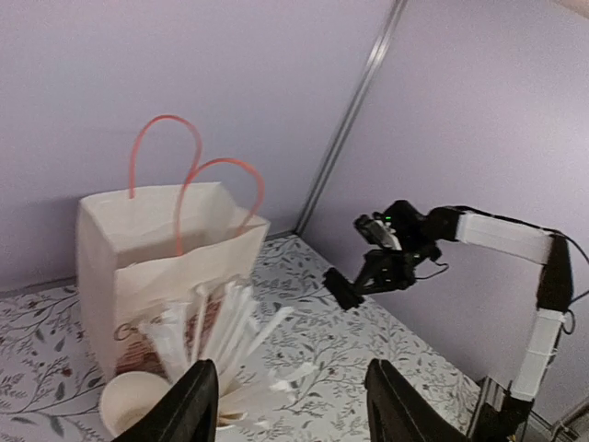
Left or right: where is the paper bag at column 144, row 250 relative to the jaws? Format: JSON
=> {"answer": "left"}
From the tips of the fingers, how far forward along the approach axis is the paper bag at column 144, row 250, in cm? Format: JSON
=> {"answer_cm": 26.0}
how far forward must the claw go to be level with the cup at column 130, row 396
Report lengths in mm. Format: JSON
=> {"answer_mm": 108}
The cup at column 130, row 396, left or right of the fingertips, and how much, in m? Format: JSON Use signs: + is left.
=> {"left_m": 0.186}
